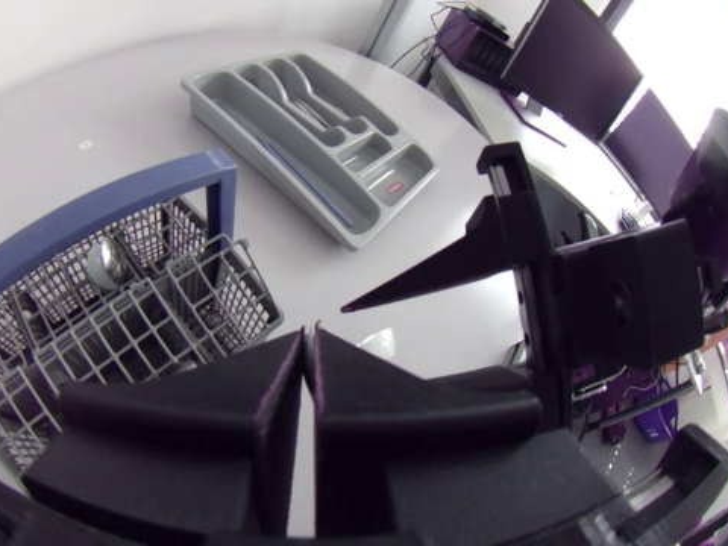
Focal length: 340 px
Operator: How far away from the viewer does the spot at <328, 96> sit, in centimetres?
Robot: 58.5 centimetres
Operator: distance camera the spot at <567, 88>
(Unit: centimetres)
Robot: 98.4 centimetres
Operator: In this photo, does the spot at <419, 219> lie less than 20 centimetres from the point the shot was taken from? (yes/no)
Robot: no
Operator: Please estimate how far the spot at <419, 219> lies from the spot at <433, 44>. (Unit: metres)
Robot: 1.091 metres
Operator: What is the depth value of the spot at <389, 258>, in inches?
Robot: 18.2 inches
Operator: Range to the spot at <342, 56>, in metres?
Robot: 0.751 metres
